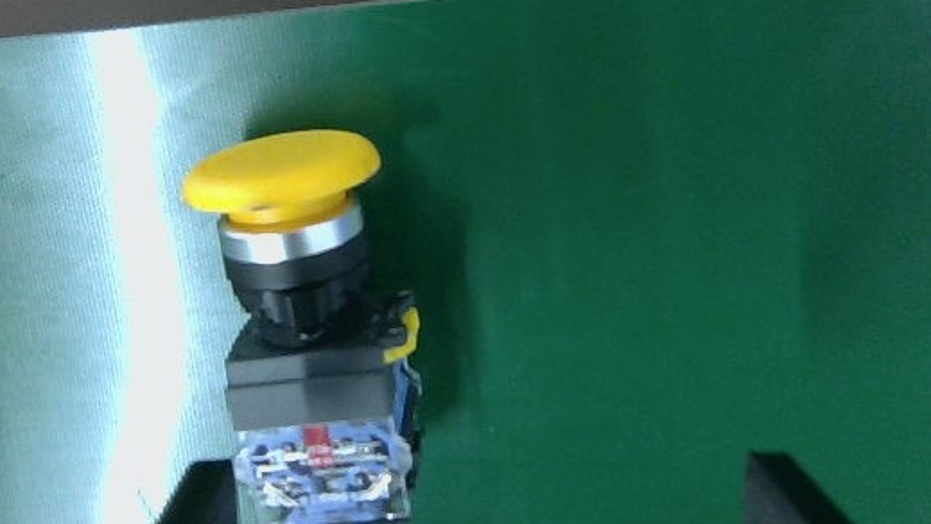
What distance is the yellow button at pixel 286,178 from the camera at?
approx. 15.8 centimeters

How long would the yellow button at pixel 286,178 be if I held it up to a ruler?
approx. 3.9 centimeters

